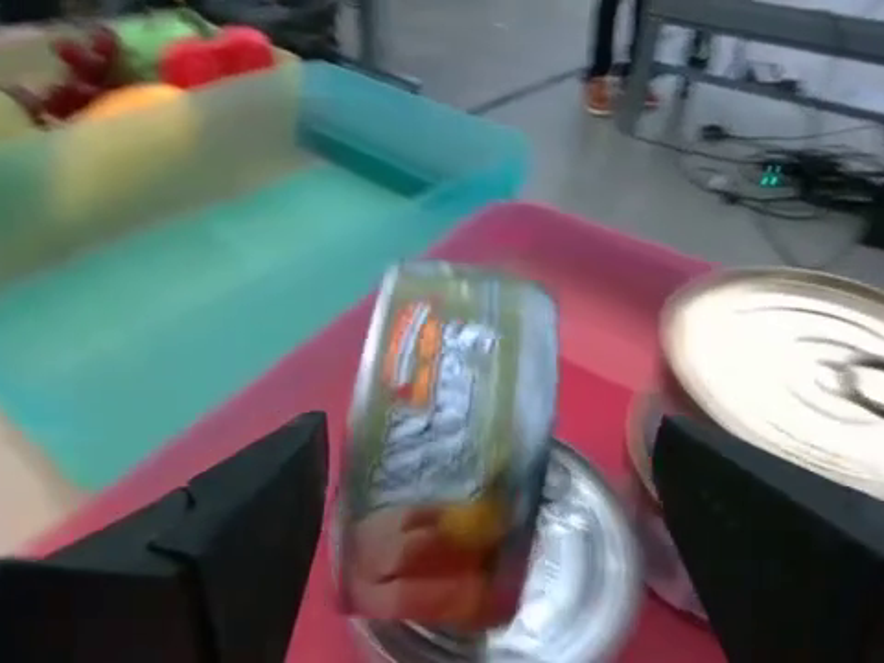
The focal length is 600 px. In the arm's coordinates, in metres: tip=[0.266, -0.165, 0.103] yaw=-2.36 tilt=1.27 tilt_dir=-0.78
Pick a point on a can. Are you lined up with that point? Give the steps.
Can: at (446, 442)
Going straight down, the gripper lands at: (488, 434)
Gap right in the image ≈ -0.008 m
Gap up in the image ≈ -0.004 m
Image right, in the arm's axes = (cos(yaw), sin(yaw)) = (cos(-2.36), sin(-2.36)) = (-0.710, -0.704)
Image up, in the arm's axes = (-sin(yaw), cos(yaw)) = (0.704, -0.710)
Move = gap right × image right + gap up × image up = -0.008 × (-0.710, -0.704) + (-0.004) × (0.704, -0.710) = (0.003, 0.008) m
New position = tip + move = (0.266, -0.165) + (0.003, 0.008) = (0.269, -0.157) m
Length of the move = √(0.003² + 0.008²) = 0.009 m
Lined up (within 0.02 m)? 0.009 < 0.02, so yes
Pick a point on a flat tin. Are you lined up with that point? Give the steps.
Flat tin: at (577, 571)
Going straight down, the gripper lands at: (488, 434)
Gap right in the image ≈ 0.026 m
Gap up in the image ≈ 0.012 m (measured in the arm's xy plane; from this camera angle, the point appears below the landing spot)
Image right, in the arm's axes = (cos(yaw), sin(yaw)) = (cos(-2.36), sin(-2.36)) = (-0.710, -0.704)
Image up, in the arm's axes = (-sin(yaw), cos(yaw)) = (0.704, -0.710)
Move = gap right × image right + gap up × image up = 0.026 × (-0.710, -0.704) + 0.012 × (0.704, -0.710) = (-0.010, -0.027) m
New position = tip + move = (0.266, -0.165) + (-0.010, -0.027) = (0.256, -0.192) m
Length of the move = √((-0.010)² + (-0.027)²) = 0.029 m
Lined up (within 0.02 m)? 0.029 ≥ 0.02, so no
